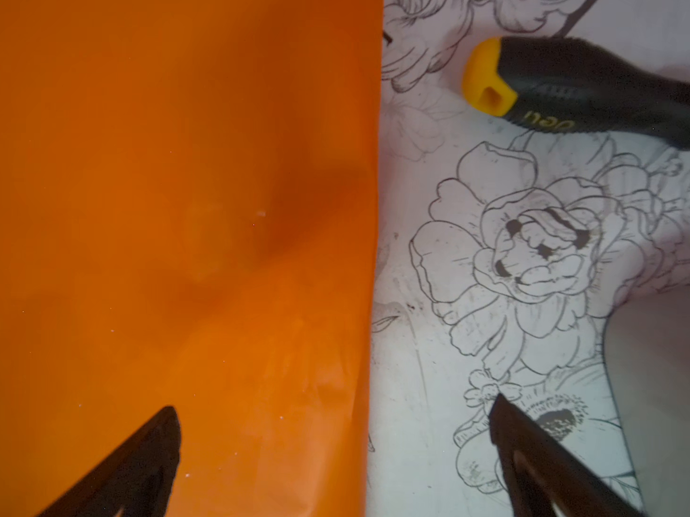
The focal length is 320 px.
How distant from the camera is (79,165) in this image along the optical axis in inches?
4.95

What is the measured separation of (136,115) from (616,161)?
0.204 meters

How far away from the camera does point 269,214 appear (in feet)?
0.463

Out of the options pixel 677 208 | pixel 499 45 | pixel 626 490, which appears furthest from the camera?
pixel 626 490

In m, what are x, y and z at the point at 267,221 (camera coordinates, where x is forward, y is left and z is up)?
(0.141, 0.035, 0.016)

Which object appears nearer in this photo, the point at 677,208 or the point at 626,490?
the point at 677,208

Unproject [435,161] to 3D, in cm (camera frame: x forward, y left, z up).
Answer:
(15.1, -4.3, 4.3)

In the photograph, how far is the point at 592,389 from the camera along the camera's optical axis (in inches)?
6.14

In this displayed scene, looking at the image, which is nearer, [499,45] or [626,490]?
[499,45]

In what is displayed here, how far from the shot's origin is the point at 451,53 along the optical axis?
14.3 cm

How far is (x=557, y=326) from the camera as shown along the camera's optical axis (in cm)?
15.4

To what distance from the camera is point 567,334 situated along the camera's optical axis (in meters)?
0.154

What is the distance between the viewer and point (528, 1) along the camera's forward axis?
0.444ft

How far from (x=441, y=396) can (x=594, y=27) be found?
17.0 cm

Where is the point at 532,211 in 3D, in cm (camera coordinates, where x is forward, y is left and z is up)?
(14.8, -8.5, 2.1)

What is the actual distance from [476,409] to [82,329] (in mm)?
185

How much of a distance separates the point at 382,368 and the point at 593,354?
98 mm

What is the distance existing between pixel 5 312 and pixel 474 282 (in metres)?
0.207

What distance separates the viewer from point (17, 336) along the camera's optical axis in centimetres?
13.2

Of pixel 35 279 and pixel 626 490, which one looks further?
pixel 626 490

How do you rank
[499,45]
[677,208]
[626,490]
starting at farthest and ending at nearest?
[626,490], [677,208], [499,45]

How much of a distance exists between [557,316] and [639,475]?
0.076m

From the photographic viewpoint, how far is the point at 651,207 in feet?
0.461
